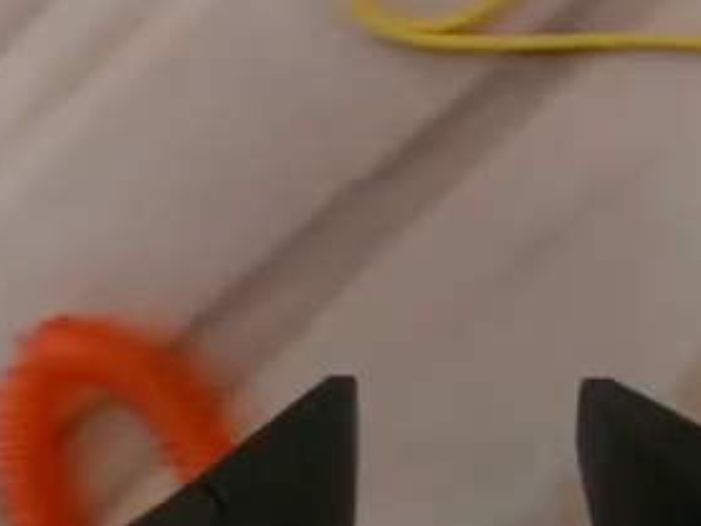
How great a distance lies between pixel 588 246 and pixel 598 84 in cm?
2.6

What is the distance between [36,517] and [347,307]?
0.212ft

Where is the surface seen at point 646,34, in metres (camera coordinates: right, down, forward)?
(0.047, -0.036, 0.127)

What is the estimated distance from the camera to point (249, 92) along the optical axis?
0.462 feet

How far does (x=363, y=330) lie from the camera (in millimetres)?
136

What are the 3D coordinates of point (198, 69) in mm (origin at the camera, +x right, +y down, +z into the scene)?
(-26, -33, 143)

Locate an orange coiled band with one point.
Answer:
(84,423)

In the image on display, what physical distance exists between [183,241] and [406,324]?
41 millimetres

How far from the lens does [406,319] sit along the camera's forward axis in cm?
13.4

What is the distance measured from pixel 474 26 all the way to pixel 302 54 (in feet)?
0.095

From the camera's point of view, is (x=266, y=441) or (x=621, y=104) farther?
(x=621, y=104)

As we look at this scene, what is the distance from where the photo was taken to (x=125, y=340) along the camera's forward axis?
0.142m

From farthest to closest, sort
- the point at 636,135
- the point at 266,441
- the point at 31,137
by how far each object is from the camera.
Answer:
the point at 31,137 → the point at 636,135 → the point at 266,441

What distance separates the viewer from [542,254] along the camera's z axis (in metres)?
0.130

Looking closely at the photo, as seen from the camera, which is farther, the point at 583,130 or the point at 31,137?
the point at 31,137

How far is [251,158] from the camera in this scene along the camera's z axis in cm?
14.0

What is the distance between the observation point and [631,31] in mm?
128

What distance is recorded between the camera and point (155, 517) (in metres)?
0.070
